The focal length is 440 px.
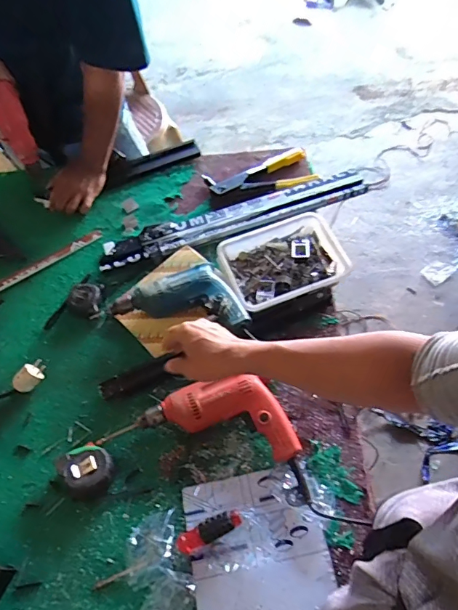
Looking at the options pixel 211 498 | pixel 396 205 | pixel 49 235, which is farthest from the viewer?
pixel 396 205

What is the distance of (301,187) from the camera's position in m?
1.02

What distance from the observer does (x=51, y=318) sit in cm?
88.5

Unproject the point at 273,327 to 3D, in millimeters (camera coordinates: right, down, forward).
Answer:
(82, 46, 817)

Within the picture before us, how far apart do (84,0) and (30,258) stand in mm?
489

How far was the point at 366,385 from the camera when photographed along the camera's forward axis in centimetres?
47.5

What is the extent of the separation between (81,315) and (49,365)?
11.4cm

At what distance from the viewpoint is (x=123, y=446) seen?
0.73 meters

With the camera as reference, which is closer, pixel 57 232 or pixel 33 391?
pixel 33 391

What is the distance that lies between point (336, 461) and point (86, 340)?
19.90 inches

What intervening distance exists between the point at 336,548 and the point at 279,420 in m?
0.20

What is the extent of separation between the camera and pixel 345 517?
2.142 ft

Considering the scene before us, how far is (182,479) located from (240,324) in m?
0.27

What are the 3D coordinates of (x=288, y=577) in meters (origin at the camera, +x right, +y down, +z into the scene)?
(0.084, 0.391, 0.609)

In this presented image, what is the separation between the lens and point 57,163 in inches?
44.40

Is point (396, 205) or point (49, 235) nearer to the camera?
point (49, 235)

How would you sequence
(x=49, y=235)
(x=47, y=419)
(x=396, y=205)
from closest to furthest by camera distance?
1. (x=47, y=419)
2. (x=49, y=235)
3. (x=396, y=205)

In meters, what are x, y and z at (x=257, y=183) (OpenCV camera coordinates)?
(0.065, -0.272, 1.028)

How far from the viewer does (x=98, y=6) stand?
2.425ft

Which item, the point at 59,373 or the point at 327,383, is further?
the point at 59,373

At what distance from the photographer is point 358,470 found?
0.69 metres

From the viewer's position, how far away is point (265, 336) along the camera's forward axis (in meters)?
0.81

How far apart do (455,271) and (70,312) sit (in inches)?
56.78
